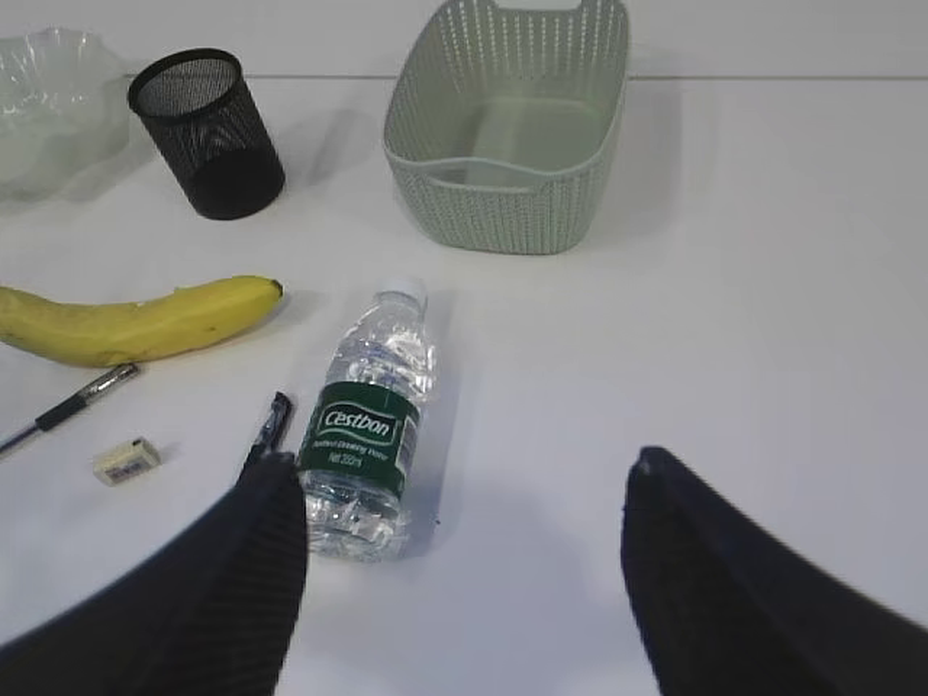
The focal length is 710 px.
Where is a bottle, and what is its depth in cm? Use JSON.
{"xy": [363, 434], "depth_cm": 37.4}
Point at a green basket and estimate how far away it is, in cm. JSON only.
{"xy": [500, 134], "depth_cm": 58.8}
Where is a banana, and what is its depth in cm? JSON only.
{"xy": [131, 332], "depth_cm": 46.7}
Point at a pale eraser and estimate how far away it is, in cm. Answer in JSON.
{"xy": [134, 457], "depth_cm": 42.7}
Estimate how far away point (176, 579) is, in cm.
7.9
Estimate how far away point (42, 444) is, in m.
0.464
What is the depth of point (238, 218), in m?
0.571
